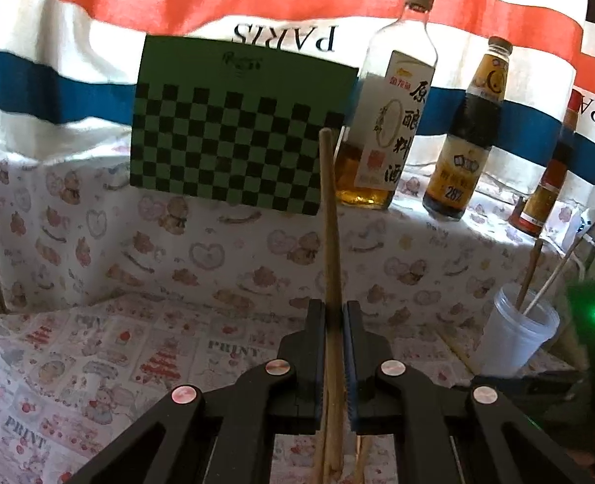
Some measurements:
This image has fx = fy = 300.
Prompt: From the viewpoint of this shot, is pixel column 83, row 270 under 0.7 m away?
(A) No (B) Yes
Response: B

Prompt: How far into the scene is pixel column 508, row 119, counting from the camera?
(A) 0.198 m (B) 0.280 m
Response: B

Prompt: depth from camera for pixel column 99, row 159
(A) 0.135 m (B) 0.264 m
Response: B

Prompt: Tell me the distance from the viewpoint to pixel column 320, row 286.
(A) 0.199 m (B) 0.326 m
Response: B

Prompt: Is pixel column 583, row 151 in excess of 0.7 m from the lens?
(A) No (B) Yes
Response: A

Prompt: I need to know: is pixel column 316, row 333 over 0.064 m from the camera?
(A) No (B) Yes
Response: B

